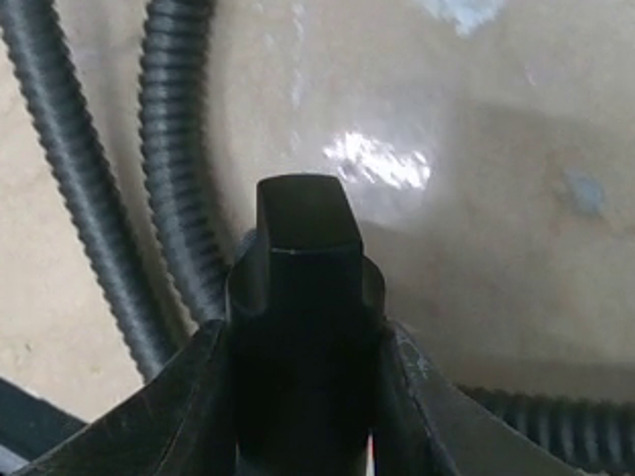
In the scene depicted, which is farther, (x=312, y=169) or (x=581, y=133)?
(x=312, y=169)

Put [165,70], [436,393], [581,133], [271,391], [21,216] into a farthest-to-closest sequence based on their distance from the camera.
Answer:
[21,216] > [165,70] > [581,133] > [271,391] > [436,393]

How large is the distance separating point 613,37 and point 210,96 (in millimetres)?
90

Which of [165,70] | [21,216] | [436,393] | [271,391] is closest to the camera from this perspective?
[436,393]

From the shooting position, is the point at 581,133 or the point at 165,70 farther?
the point at 165,70

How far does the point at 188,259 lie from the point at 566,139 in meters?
0.088

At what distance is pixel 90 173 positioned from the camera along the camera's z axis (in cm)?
18.8

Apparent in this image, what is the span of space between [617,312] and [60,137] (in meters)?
0.128

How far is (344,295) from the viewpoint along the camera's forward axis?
0.119 meters

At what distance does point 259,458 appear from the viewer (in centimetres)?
13.6

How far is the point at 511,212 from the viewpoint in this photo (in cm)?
16.4

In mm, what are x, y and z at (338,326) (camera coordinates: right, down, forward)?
(3, 13, 122)

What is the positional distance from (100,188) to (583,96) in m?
0.110

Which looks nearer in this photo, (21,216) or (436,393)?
(436,393)

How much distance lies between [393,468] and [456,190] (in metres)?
0.082

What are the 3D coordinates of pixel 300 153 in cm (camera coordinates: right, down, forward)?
(-0.4, -1.9, 18.2)

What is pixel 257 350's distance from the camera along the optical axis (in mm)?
125

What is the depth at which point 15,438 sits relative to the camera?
0.829ft

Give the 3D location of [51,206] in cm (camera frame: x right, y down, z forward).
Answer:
(-7.3, -0.9, 21.9)

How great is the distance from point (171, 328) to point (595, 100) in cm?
11.6

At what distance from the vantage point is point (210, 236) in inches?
7.41

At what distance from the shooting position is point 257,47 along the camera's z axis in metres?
0.181

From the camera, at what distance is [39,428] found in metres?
0.245
